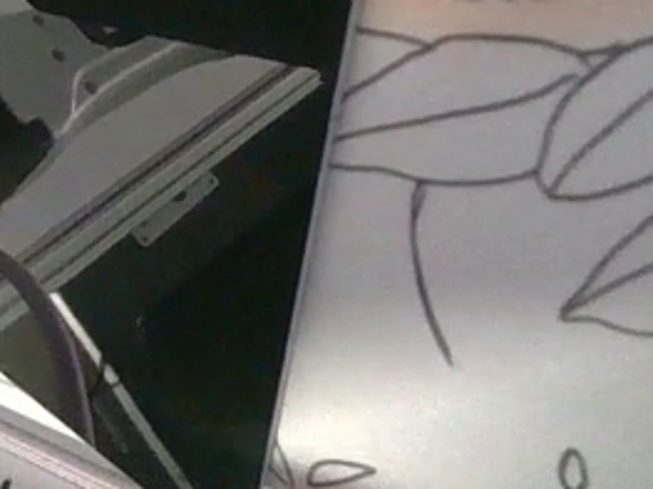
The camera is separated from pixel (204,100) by 0.064 meters.
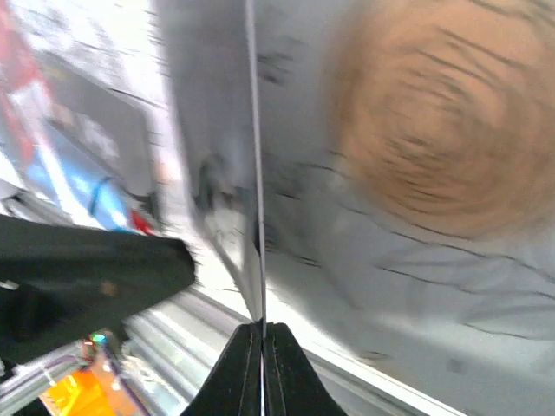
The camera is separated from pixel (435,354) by 0.074 meters.
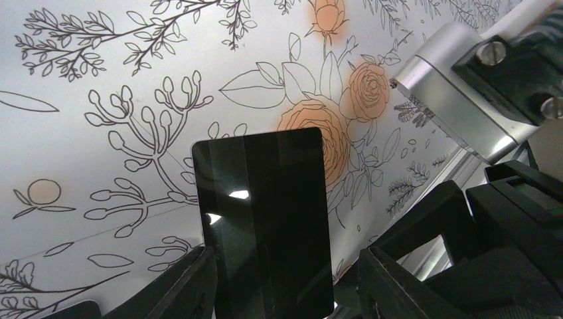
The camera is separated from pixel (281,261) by 0.114 meters.
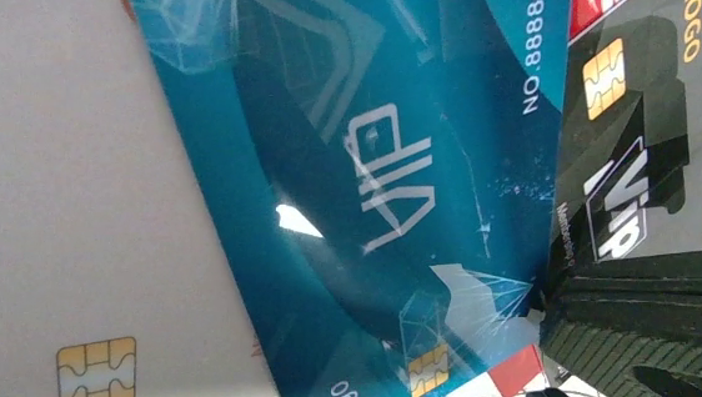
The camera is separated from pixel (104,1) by 0.048 meters.
